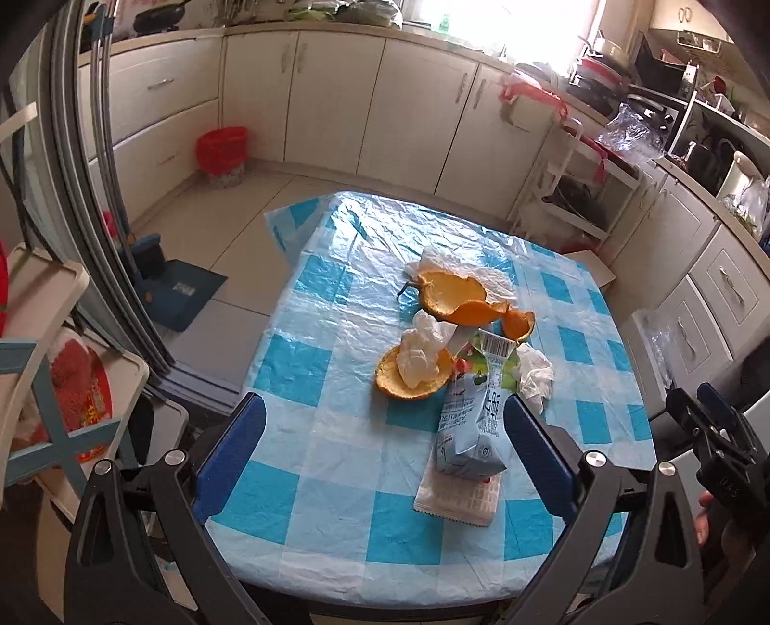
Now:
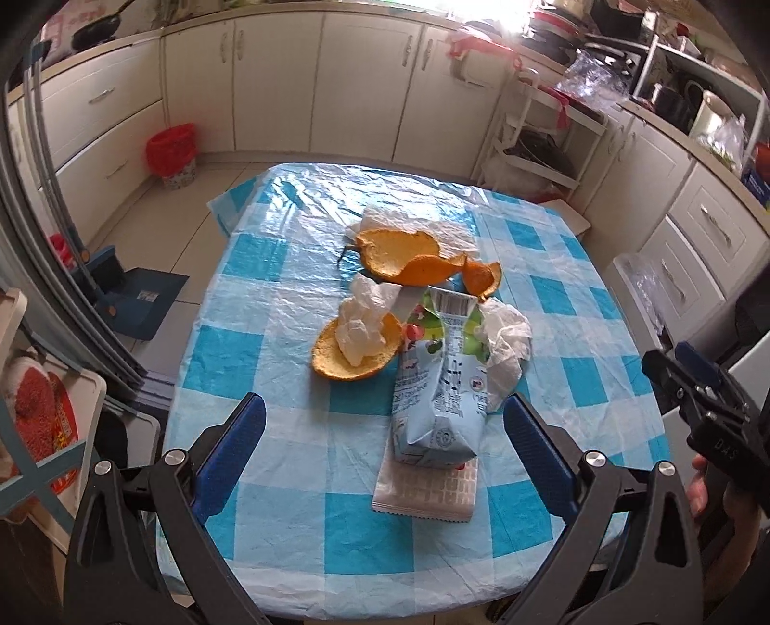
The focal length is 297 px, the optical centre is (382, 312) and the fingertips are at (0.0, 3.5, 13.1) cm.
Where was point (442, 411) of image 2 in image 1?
[483, 431]
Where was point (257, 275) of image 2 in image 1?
[326, 296]
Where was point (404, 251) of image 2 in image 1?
[455, 293]
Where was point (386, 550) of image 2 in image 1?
[419, 544]
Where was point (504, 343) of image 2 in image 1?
[532, 383]
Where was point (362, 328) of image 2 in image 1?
[423, 357]
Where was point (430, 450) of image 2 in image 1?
[471, 461]
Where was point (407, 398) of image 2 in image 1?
[454, 419]
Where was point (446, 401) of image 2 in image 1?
[486, 424]
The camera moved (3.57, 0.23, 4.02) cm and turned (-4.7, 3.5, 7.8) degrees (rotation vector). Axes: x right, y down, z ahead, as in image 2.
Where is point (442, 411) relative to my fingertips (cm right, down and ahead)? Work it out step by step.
Match in image 1: (483, 431)
Lens distortion: too large to triangulate
Depth ≈ 16.0 cm
Right of the camera ≈ 3.4 cm
Down from the camera ≈ 5.6 cm
From the fingertips = (right, down, depth) - fingertips = (3.4, 5.6, 16.0) - (0.0, 3.5, 13.1) = (3.4, 2.1, 2.9) cm
Between the fingers? no
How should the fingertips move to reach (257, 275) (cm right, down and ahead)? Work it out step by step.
Match in image 1: (326, 296)
Lens distortion: too large to triangulate
Depth ≈ 25.2 cm
Right of the camera ≈ -11.4 cm
Down from the camera ≈ -3.4 cm
From the fingertips = (right, down, depth) - fingertips = (-11.4, -3.4, 25.2) - (0.0, 3.5, 13.1) = (-11.4, -6.9, 12.1) cm
Between the fingers? no
